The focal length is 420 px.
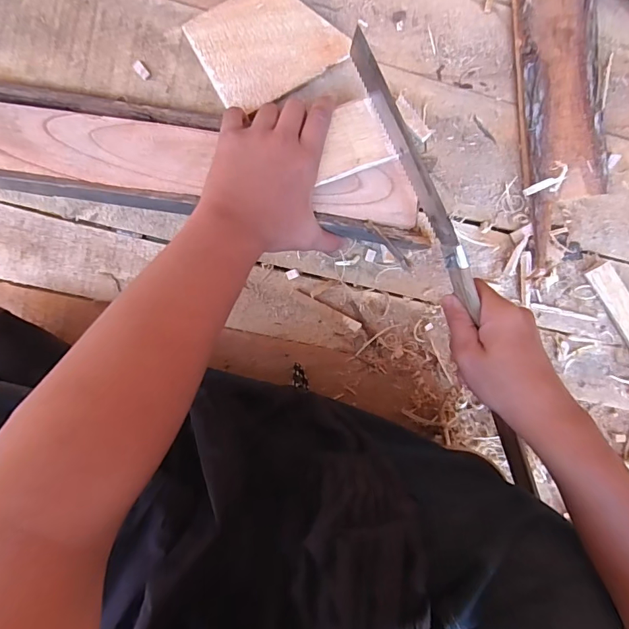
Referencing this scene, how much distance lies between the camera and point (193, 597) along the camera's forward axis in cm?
29.1

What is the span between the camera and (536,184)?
42.3cm

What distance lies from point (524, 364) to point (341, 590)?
0.636 feet

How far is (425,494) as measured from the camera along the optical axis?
331mm

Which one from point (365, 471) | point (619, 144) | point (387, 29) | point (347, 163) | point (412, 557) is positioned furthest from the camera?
point (619, 144)

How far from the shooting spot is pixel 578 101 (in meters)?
0.412

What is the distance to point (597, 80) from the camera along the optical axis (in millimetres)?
414

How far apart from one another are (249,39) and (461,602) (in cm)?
48.5

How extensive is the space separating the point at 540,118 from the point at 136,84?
1.288 ft

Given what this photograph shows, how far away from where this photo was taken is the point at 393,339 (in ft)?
1.495

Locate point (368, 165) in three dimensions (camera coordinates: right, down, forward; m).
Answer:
(0.046, -0.129, 0.356)

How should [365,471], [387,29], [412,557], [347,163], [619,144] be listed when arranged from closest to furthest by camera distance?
[412,557] < [365,471] < [347,163] < [387,29] < [619,144]

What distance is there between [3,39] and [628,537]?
628mm

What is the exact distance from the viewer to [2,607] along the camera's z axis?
0.449 ft

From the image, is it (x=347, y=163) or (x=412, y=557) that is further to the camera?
(x=347, y=163)

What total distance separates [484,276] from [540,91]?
0.190 m

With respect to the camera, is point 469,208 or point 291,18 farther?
point 469,208

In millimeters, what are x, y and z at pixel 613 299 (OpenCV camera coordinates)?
(324, -18, 462)

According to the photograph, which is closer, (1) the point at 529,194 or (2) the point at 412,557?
(2) the point at 412,557

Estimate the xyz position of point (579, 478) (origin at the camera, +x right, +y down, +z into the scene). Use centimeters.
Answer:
(18.1, 11.2, 29.7)

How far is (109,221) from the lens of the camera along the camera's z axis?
1.318ft

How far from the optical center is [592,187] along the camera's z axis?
42.9 cm

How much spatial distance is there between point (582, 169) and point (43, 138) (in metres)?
0.501
